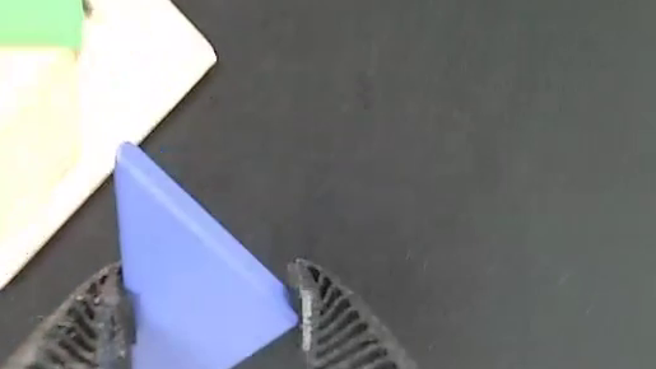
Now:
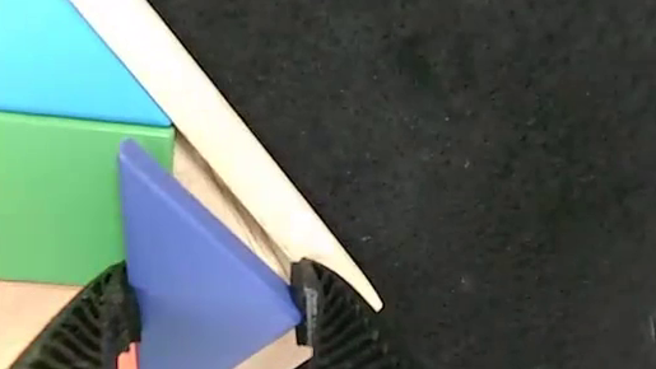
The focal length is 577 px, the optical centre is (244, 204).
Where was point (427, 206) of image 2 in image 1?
[230, 0]
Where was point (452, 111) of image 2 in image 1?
out of view
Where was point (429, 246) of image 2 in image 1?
[238, 25]
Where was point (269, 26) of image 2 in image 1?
out of view
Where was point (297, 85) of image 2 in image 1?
out of view
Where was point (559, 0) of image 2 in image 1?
out of view
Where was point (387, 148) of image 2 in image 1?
out of view
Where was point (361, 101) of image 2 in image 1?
out of view
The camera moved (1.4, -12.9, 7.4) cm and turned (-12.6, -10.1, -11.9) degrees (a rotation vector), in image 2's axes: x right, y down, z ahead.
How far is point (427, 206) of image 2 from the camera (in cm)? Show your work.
Same point in image 1: (230, 0)
Lens distortion: small
Without the rotation = (230, 0) rotated by (12.6, 10.1, 11.9) degrees = (399, -150)
Shift in y = -150 - 206 = -356 px
Pixels from centre = -150 - 204 = -354 px
Depth = (focal length × move down - pixels from centre × move ahead) / shift = (577 × (-12.9) - (-354) × 7.4) / (-356) = (-7443.3 - (-2619.6)) / (-356) = -4823.7 / (-356) = 13.5 cm
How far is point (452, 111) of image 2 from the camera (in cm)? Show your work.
Same point in image 1: out of view, so can't triangulate
Depth ≈ 12.7 cm
